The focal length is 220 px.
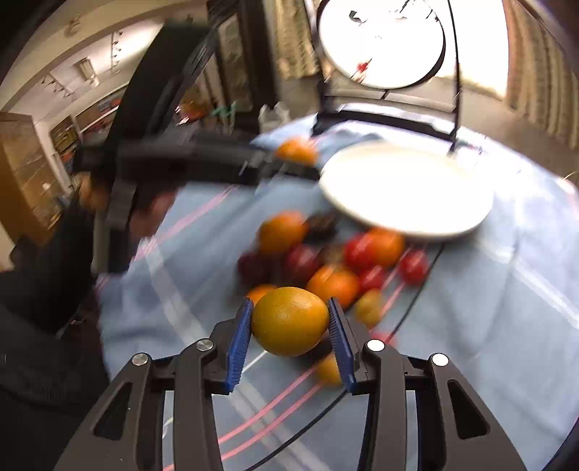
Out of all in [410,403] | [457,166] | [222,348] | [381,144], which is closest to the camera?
[222,348]

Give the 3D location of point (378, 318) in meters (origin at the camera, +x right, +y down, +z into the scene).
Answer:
(0.071, 0.058, 0.165)

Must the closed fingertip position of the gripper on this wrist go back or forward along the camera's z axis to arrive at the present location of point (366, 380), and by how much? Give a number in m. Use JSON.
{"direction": "back", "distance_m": 0.067}

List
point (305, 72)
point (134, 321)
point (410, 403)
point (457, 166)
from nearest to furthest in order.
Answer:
point (410, 403) → point (134, 321) → point (457, 166) → point (305, 72)

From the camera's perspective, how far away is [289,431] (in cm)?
12.3

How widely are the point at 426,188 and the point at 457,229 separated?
13.2cm

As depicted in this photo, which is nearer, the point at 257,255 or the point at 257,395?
the point at 257,395

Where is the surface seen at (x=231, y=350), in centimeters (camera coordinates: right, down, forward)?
(-2.3, 4.0, 7.7)

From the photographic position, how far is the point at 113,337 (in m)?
0.188

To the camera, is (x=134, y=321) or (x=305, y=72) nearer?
(x=134, y=321)

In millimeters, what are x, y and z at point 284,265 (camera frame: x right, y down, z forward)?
(-6, 18, 207)

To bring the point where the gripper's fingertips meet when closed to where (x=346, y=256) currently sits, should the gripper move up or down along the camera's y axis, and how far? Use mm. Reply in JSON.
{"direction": "up", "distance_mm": 28}

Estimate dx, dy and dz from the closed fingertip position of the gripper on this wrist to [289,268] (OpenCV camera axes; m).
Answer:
(-0.002, -0.017, 0.075)

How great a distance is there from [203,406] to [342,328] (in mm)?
65

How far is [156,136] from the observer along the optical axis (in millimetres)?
90

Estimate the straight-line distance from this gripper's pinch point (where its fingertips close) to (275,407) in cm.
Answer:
8.9

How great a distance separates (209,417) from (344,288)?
0.483 ft

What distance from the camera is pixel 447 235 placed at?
0.614 ft

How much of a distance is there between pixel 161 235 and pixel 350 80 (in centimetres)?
51.6

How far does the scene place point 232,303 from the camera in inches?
8.57

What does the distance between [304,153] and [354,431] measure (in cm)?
21.7

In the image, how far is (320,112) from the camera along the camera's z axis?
0.506 m

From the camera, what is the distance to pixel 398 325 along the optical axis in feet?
0.564

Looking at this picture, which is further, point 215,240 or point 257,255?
point 215,240

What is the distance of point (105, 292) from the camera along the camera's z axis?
248 millimetres

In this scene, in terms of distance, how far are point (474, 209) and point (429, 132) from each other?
0.248 m

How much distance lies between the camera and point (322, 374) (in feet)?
0.465
